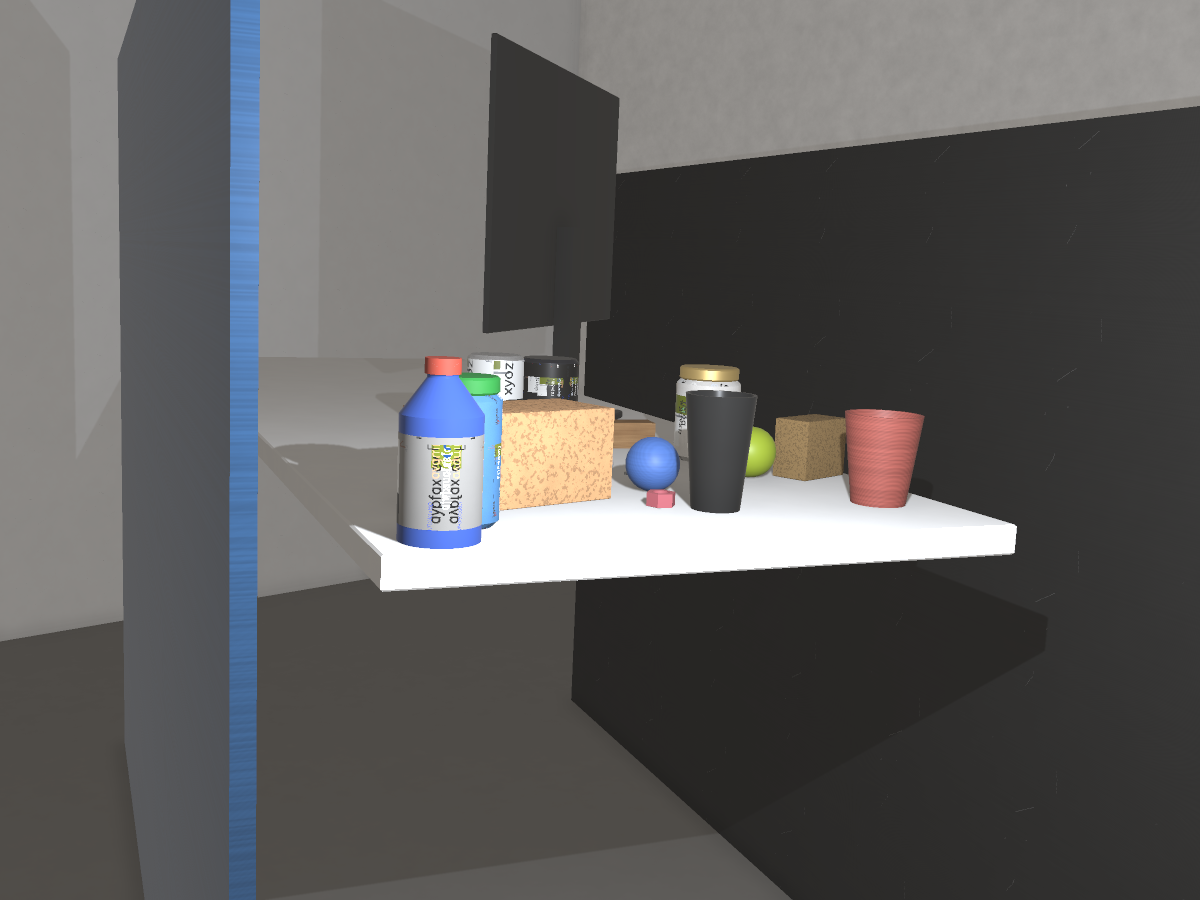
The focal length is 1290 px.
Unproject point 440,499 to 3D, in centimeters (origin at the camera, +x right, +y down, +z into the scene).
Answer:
(-12.7, 3.9, 102.5)

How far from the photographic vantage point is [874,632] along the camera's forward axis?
6.521ft

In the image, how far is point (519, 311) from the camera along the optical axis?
170.6 centimetres

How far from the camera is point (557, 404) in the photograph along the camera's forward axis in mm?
1280

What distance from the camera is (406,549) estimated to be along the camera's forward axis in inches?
40.35

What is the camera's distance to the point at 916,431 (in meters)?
1.29

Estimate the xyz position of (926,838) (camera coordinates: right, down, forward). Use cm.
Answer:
(47.6, 56.6, 187.5)

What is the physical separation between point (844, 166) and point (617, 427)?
0.70 meters

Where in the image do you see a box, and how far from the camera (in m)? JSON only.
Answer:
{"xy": [809, 447], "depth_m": 1.438}

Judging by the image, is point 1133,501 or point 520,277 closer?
point 1133,501

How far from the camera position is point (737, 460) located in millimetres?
1225

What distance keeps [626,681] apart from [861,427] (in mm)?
1687

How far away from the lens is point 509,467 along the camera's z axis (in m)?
1.20

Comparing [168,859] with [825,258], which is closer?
[168,859]

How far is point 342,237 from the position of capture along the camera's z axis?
4.04 meters

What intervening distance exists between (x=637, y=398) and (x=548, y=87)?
3.686ft

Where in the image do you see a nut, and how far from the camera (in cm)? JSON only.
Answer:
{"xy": [660, 498], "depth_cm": 124.3}

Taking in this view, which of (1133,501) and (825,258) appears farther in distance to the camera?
(825,258)

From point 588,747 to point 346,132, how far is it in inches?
84.17
